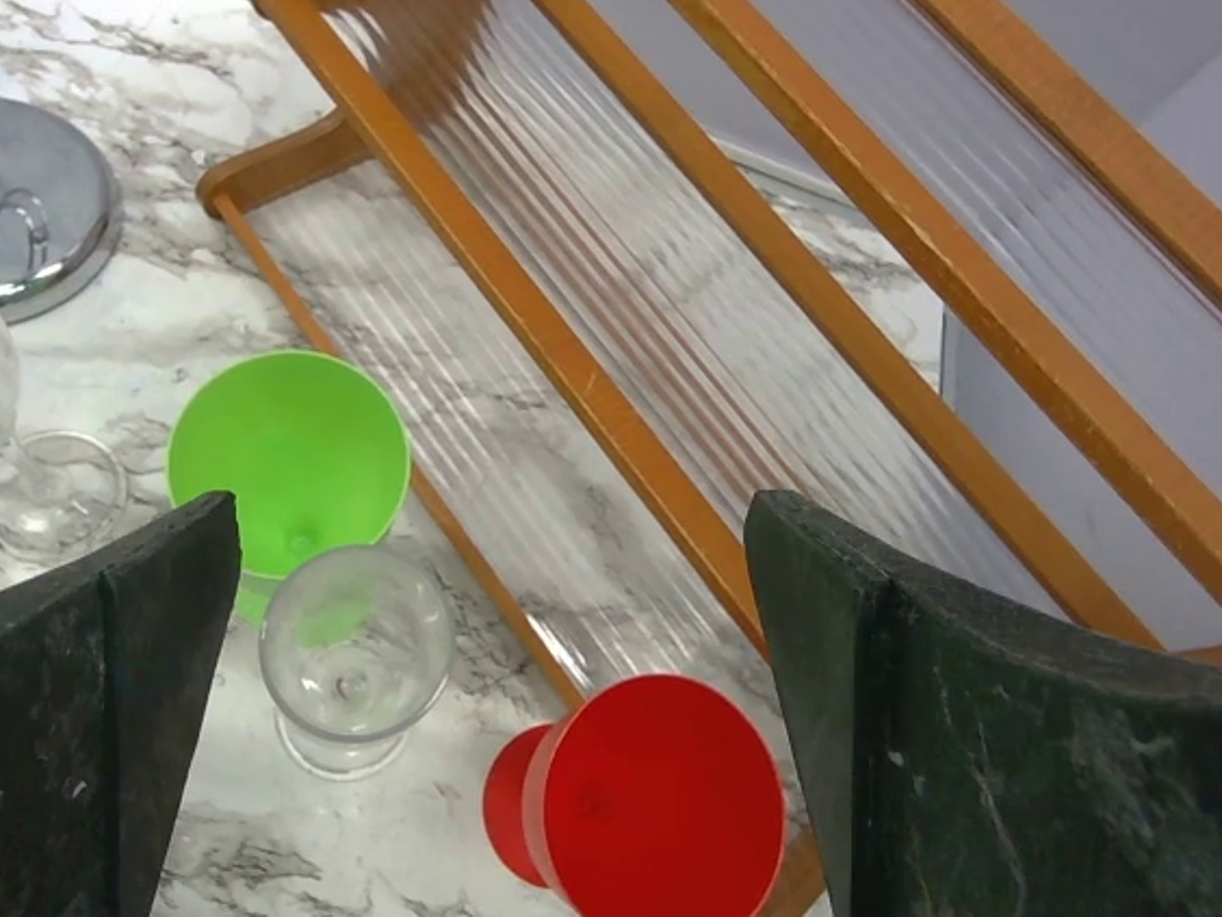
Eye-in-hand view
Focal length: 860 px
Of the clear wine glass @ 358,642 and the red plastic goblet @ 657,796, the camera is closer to the clear wine glass.
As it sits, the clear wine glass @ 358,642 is 21.0 centimetres tall.
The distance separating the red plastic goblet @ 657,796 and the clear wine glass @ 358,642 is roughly 12.7 centimetres.
